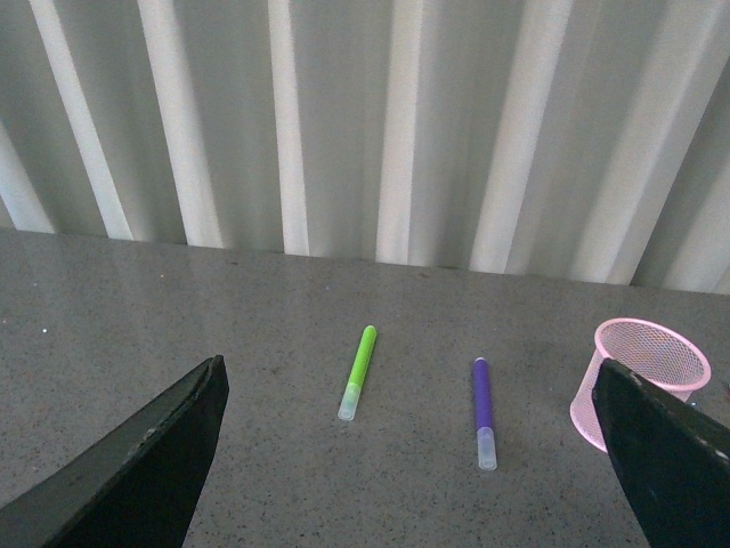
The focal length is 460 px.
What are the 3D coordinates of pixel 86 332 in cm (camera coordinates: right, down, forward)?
(-32.8, 6.1, 53.2)

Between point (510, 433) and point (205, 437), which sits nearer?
point (205, 437)

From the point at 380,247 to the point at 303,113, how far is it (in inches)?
8.88

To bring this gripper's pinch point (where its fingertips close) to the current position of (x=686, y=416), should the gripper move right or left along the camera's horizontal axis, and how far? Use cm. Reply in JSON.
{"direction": "right", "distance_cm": 4.7}

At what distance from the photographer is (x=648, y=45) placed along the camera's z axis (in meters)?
0.522

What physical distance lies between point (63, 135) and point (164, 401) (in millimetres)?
753

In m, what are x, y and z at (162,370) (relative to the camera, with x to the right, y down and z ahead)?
(-0.216, 0.095, 0.483)

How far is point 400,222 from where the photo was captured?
25.64 inches

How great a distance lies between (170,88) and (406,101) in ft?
0.981

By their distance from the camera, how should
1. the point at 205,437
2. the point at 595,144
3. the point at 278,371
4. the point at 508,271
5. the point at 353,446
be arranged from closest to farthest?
1. the point at 205,437
2. the point at 353,446
3. the point at 278,371
4. the point at 595,144
5. the point at 508,271

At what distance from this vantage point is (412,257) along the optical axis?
68.4 centimetres

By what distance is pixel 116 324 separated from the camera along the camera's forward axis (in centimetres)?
54.6

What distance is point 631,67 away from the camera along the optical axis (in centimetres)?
54.2

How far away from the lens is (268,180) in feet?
2.230

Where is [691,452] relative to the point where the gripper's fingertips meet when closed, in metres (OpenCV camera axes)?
(0.044, 0.007, -0.028)

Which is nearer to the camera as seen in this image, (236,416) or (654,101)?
(236,416)

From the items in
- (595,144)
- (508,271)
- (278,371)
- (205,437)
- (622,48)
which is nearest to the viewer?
(205,437)

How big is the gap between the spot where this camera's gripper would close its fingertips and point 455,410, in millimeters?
374

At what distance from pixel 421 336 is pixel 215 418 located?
467 millimetres

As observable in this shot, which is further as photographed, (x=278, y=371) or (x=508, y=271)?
(x=508, y=271)

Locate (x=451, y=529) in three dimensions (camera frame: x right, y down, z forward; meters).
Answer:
(0.066, 0.191, 0.348)

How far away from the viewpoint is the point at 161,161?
0.677m

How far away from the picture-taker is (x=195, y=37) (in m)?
0.552

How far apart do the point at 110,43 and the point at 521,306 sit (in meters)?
0.638

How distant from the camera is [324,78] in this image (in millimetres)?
568

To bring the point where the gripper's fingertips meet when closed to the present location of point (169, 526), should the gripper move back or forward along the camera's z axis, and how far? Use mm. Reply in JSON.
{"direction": "back", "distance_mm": 24}
